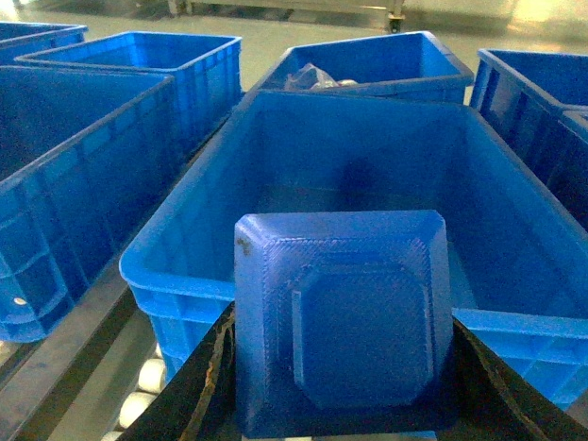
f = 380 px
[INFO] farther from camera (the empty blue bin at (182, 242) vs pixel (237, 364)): the empty blue bin at (182, 242)
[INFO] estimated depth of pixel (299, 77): 32.2 inches
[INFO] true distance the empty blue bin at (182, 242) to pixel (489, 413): 10.6 inches
